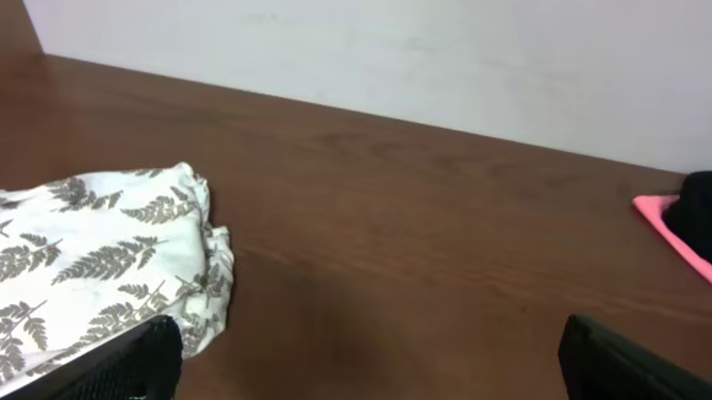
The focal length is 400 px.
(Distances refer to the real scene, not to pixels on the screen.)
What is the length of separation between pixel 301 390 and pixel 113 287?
200 millimetres

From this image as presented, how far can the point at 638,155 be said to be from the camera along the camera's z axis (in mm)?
738

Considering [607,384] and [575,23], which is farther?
[575,23]

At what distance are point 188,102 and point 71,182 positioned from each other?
27.0 cm

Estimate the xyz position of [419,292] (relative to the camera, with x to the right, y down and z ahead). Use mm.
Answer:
(77, 113, 487)

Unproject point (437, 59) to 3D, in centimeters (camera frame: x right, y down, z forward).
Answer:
(13.3, -22.9, 64.3)

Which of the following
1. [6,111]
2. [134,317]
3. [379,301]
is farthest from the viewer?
[6,111]

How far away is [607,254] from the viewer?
0.59 metres

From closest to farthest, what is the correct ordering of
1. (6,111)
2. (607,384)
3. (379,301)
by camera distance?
(607,384) < (379,301) < (6,111)

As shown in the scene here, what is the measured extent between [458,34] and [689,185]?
0.49 m

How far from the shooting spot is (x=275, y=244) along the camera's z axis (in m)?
0.50

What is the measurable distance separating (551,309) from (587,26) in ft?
1.39

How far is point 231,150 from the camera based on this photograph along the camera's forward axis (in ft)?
1.97

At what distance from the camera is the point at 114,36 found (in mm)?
665

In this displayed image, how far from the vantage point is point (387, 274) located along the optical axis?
19.54 inches

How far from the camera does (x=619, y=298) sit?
21.00 inches

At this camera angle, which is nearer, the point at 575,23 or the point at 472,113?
the point at 575,23

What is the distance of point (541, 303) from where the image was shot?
50.6cm

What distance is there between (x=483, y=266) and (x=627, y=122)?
0.42 m

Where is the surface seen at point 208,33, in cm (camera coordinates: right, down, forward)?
(-24.2, -27.2, 64.8)

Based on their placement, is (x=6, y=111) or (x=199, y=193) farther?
(x=6, y=111)

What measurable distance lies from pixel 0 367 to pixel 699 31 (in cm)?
92.0

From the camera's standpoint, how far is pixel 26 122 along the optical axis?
0.57m
